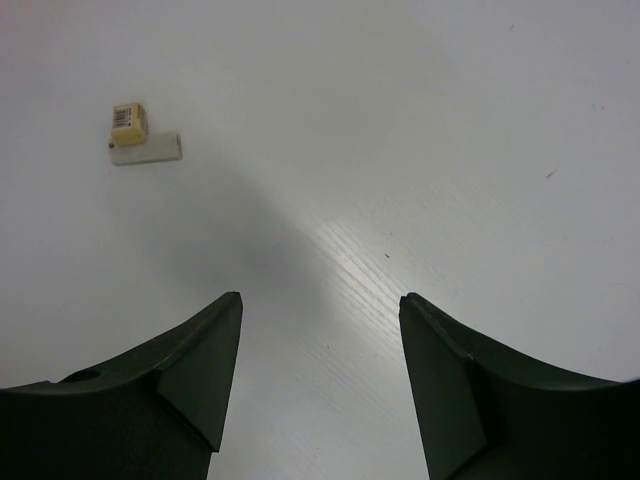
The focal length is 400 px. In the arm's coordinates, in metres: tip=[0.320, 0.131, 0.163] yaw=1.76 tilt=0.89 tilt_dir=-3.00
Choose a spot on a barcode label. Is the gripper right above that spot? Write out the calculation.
Barcode label: at (121, 115)
Spot straight below the gripper: (310, 278)
Gap right in the picture ≈ -0.146 m
Gap up in the picture ≈ 0.130 m
Picture right, in the arm's axes = (cos(yaw), sin(yaw)) = (cos(1.76), sin(1.76)) = (-0.188, 0.982)
Picture up, in the arm's axes = (-sin(yaw), cos(yaw)) = (-0.982, -0.188)
Move = gap right × picture right + gap up × picture up = -0.146 × (-0.188, 0.982) + 0.130 × (-0.982, -0.188) = (-0.100, -0.168) m
New position = tip + move = (0.320, 0.131) + (-0.100, -0.168) = (0.220, -0.037) m
Distance to move = √((-0.100)² + (-0.168)²) = 0.196 m
Lined up (within 0.02 m)? 0.196 ≥ 0.02, so no
